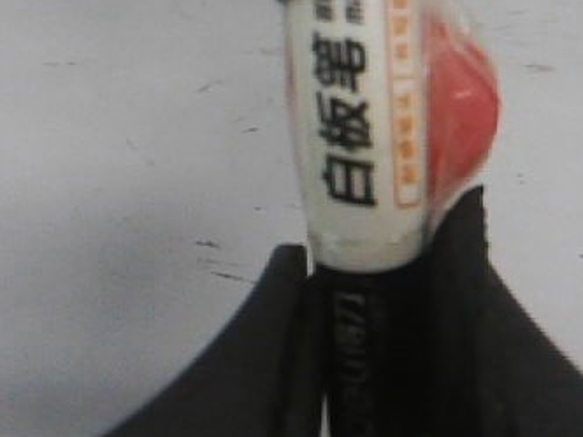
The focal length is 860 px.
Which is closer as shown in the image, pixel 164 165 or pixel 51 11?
pixel 51 11

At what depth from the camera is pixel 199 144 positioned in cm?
23.8

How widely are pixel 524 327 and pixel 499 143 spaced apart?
133 mm

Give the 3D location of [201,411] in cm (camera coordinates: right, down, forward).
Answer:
(-0.8, 1.7, 8.2)

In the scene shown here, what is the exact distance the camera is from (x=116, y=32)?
22.0cm

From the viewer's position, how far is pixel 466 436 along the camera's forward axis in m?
0.089

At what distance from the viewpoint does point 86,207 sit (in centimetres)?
25.8

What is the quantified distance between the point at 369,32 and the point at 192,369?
0.127ft

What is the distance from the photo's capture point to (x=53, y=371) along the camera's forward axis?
12.07 inches

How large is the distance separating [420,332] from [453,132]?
0.084 feet

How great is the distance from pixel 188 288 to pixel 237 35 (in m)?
0.090

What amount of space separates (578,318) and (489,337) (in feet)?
0.594

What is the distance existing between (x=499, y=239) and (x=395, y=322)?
14.5 cm

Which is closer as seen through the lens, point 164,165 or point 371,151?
point 371,151

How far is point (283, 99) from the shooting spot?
0.226 meters

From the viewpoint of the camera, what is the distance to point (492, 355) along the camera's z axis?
9.0 cm

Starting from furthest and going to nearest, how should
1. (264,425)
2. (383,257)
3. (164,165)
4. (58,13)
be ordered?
(164,165)
(58,13)
(383,257)
(264,425)

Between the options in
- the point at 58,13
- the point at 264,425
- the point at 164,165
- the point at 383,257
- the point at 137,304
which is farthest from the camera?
the point at 137,304

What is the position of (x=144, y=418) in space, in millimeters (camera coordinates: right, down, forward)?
(-13, 18, 82)

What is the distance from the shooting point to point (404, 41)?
8.8 cm

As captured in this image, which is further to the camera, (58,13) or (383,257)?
(58,13)

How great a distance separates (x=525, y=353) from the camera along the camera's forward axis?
9.1 cm

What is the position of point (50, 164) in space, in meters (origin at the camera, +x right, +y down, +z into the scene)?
(-0.067, -0.016, 0.250)
